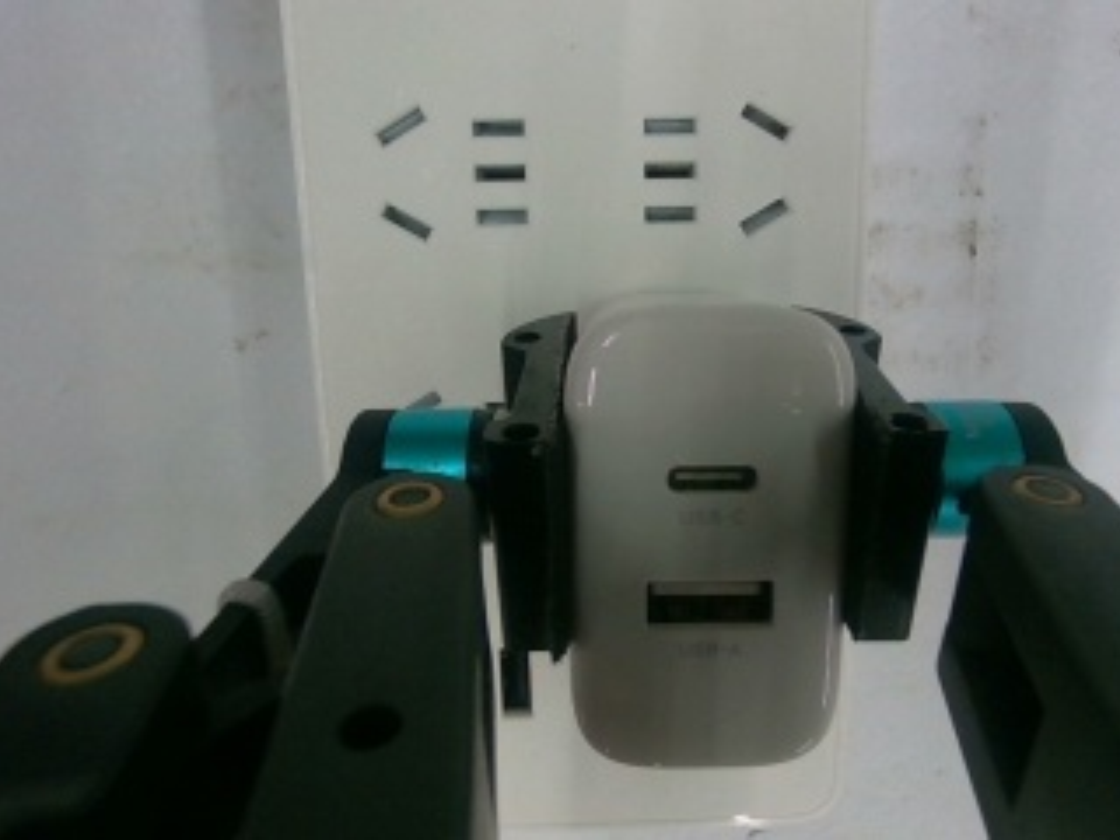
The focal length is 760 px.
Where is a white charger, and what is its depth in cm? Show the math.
Location: (708, 376)
Edge pixels: (710, 295), (710, 764)
Apparent size = 764 − 295 = 469 px
Actual size ≈ 6.0 cm
Depth = focal length × actual size / apparent size = 760 × 6.0 / 469 = 9.7 cm
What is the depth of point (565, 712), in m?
0.13
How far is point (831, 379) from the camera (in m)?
0.09
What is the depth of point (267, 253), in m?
0.14
